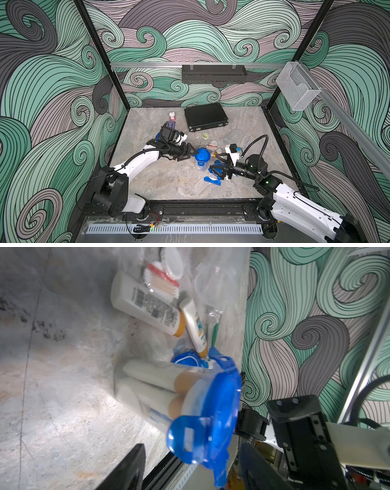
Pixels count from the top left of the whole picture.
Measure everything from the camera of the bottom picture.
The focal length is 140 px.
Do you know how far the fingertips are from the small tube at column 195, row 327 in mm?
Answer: 217 mm.
